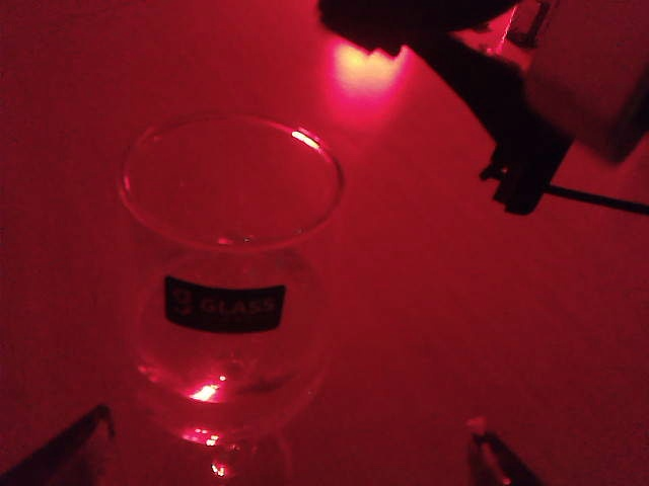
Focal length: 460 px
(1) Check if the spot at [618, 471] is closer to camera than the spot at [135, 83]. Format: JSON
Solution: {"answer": true}
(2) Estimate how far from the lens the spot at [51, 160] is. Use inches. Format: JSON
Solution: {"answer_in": 17.6}
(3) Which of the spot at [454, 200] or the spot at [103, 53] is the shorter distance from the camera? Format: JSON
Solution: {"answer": "spot at [454, 200]"}
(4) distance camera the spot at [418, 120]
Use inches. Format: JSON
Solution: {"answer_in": 24.3}
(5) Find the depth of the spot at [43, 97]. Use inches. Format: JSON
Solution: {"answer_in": 20.4}
